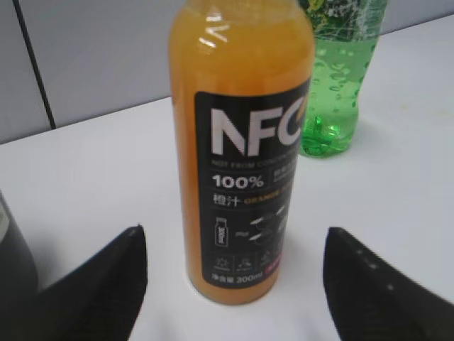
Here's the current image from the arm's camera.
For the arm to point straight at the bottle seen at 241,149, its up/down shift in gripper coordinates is 0.03 m up.
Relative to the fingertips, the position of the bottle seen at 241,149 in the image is higher.
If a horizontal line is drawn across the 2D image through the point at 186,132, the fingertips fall below it.
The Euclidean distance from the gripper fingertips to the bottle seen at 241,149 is 0.04 m.
